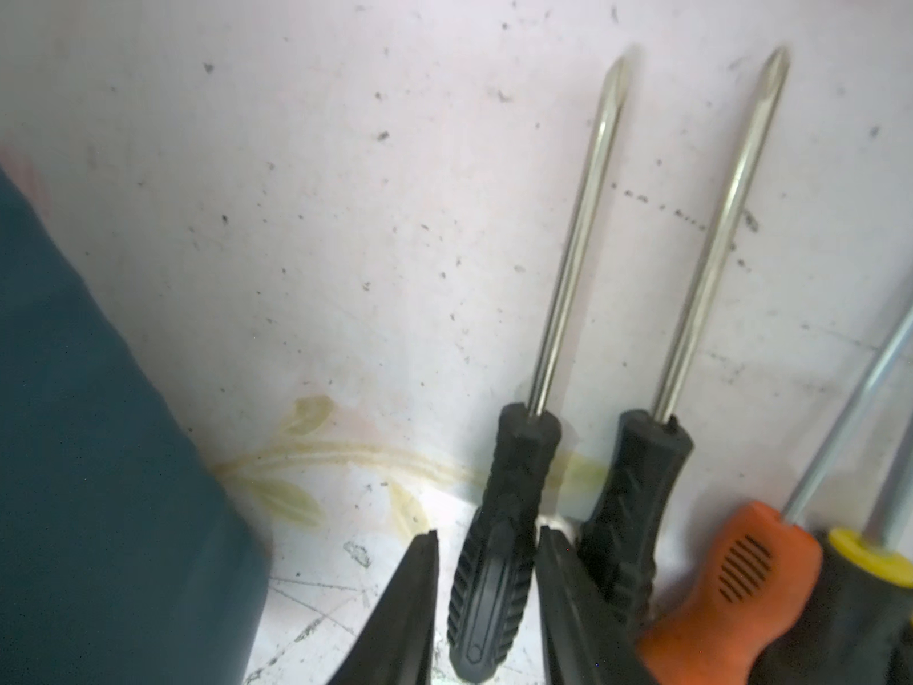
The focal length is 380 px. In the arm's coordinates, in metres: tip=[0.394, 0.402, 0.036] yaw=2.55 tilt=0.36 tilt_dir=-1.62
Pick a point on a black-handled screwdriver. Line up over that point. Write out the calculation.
Black-handled screwdriver: pixel (519, 451)
Where the gripper would land: (486, 553)
Offset right in the image ≈ 0.009 m
Offset up in the image ≈ 0.025 m
Image right, in the arm's axes = (cos(yaw), sin(yaw)) = (cos(2.55), sin(2.55)) = (-0.830, 0.558)
Image up, in the arm's axes = (-sin(yaw), cos(yaw)) = (-0.558, -0.830)
Move = offset right × image right + offset up × image up = 0.009 × (-0.830, 0.558) + 0.025 × (-0.558, -0.830) = (-0.021, -0.016) m
Goal = tip + move = (0.394, 0.402) + (-0.021, -0.016) = (0.373, 0.386) m
Distance to move = √((-0.021)² + (-0.016)²) = 0.026 m
Lined up to begin with (within 0.02 m)? 0.026 ≥ 0.02, so no
